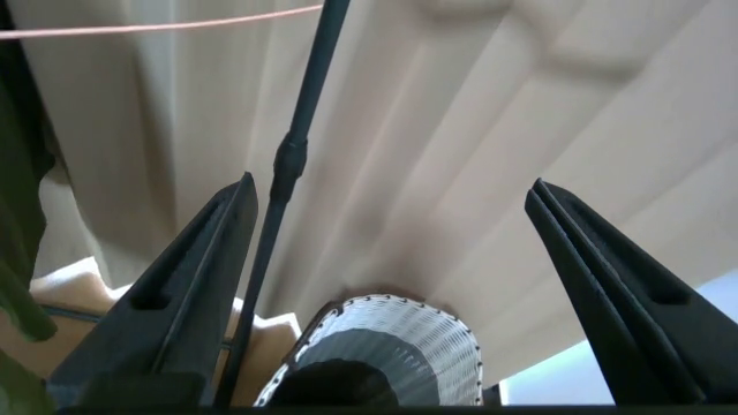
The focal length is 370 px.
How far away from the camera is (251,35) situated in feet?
1.73

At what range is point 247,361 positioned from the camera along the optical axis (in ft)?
3.50

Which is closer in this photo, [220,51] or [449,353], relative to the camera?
[220,51]

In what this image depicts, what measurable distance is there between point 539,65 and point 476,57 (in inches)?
3.81

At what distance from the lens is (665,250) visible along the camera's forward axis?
2.352 ft

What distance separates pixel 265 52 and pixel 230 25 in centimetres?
5.9

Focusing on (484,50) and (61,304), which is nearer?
(484,50)

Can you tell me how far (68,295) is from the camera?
38.91 inches

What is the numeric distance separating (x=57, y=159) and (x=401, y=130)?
65.7 cm

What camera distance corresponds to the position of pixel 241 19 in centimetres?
49.0

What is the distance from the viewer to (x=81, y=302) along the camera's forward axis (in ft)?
3.25

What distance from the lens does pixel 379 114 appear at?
62.3 cm

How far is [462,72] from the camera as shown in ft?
1.84

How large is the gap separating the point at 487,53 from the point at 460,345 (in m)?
0.63

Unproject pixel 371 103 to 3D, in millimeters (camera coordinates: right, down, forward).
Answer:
(8, -175, 609)

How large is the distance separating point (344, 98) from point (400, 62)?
108 mm

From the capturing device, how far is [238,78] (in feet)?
1.92

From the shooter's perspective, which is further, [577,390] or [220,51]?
[577,390]

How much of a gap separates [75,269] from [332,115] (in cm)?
90.9

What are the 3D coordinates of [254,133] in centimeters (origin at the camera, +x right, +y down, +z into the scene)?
(-20.3, -14.0, 67.6)

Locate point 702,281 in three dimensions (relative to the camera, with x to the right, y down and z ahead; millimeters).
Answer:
(672, 141, 742)
